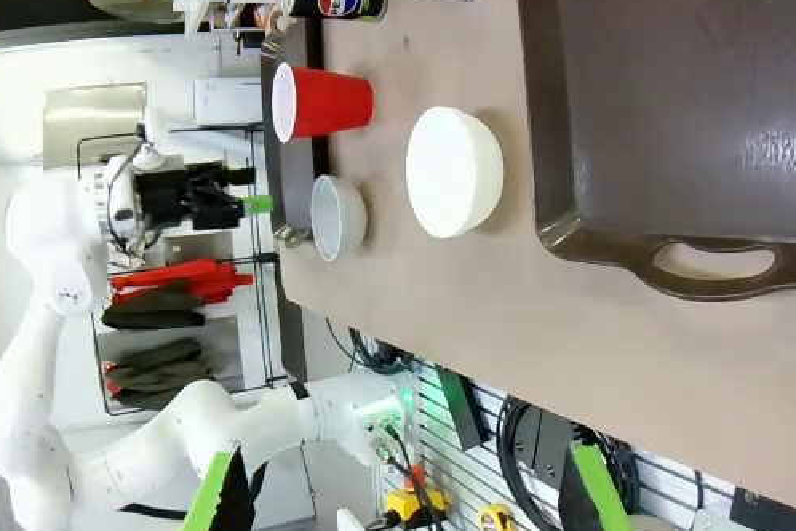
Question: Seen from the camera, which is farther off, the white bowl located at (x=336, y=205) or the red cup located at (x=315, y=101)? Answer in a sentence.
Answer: In terms of distance to the camera, between the white bowl located at (x=336, y=205) and the red cup located at (x=315, y=101) the larger belongs to the white bowl.

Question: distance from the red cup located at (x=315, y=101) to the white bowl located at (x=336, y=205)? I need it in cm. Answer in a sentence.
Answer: From the red cup located at (x=315, y=101) to the white bowl located at (x=336, y=205) it is 15.7 cm.

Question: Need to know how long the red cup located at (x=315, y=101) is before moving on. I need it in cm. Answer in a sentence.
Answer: Measured along its longest side, the red cup located at (x=315, y=101) is about 12.5 cm.

